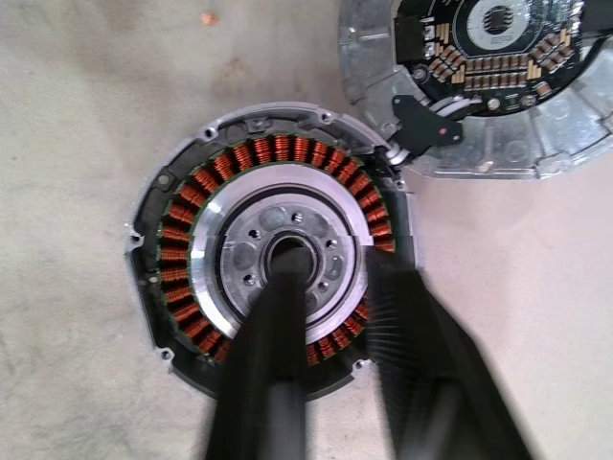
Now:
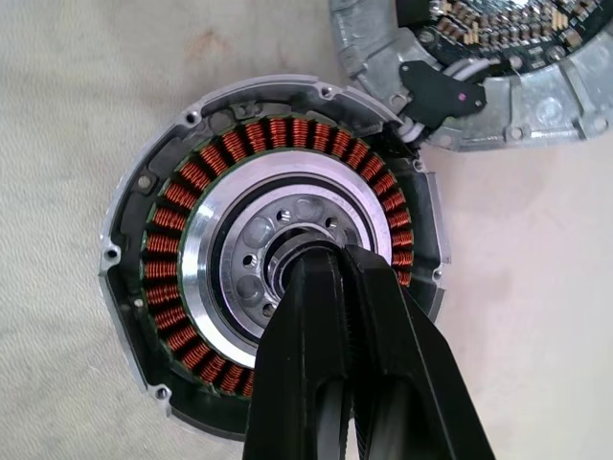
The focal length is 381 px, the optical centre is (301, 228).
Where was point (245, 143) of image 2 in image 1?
moved
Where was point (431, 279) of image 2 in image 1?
hidden
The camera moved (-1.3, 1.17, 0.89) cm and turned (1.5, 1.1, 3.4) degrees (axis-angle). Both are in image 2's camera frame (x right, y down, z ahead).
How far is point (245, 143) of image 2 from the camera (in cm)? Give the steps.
Same point in image 1: it moved, so can't triangulate
Depth ≈ 9.7 cm
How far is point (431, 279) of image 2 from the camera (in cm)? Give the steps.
Same point in image 1: hidden, so can't triangulate
Depth ≈ 11.1 cm
